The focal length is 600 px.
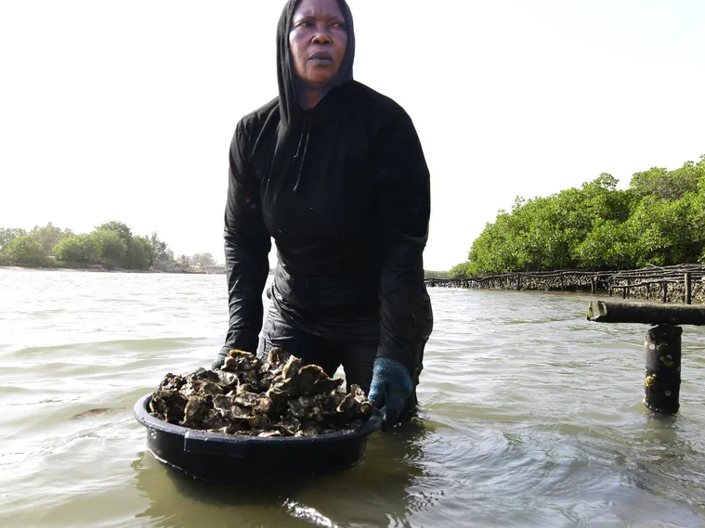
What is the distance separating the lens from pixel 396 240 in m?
2.93

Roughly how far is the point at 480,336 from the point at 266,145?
8096 mm

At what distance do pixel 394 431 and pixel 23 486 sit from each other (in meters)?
1.98

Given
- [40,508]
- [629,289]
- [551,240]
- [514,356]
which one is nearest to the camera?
[40,508]

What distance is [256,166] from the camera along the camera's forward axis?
123 inches

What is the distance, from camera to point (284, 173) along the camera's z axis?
3001 mm

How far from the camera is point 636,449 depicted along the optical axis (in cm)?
353

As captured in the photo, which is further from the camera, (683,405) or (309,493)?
(683,405)

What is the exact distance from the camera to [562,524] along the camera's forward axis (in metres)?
2.37

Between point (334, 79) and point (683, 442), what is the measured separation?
9.69ft

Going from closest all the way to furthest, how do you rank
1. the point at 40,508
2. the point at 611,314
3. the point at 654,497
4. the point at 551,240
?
1. the point at 40,508
2. the point at 654,497
3. the point at 611,314
4. the point at 551,240

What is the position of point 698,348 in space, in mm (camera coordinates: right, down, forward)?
(4799, 1167, 8744)

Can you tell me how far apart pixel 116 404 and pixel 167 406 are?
194cm

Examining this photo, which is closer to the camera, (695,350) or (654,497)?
(654,497)

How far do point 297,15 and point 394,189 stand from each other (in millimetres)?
993

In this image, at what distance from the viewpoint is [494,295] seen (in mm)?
36413

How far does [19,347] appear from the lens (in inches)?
267

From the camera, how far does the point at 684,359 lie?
7.62 m

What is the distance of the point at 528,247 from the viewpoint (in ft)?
171

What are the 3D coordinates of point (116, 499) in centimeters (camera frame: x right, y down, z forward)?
(-96, 96, 241)

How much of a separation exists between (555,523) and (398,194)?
1539 mm

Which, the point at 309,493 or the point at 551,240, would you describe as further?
the point at 551,240

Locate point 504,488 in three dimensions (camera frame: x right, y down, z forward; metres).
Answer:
(0.68, 1.01, 2.77)
